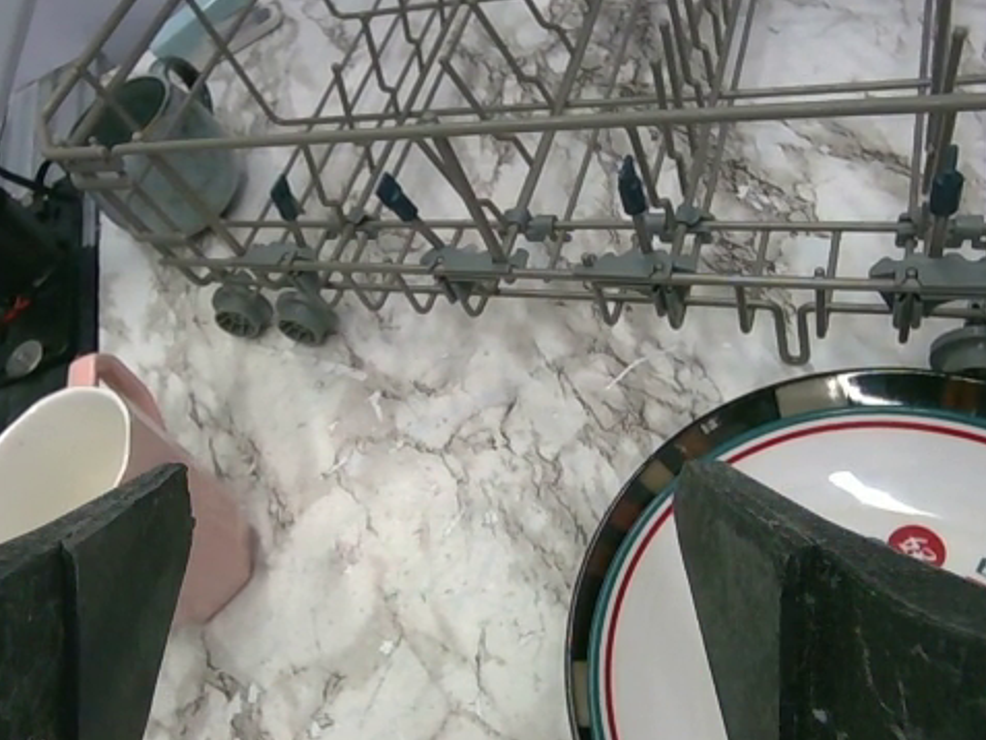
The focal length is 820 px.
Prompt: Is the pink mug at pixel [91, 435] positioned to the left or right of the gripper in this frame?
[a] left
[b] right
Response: a

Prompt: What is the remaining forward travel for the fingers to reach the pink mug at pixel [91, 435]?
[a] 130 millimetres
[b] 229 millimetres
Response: a

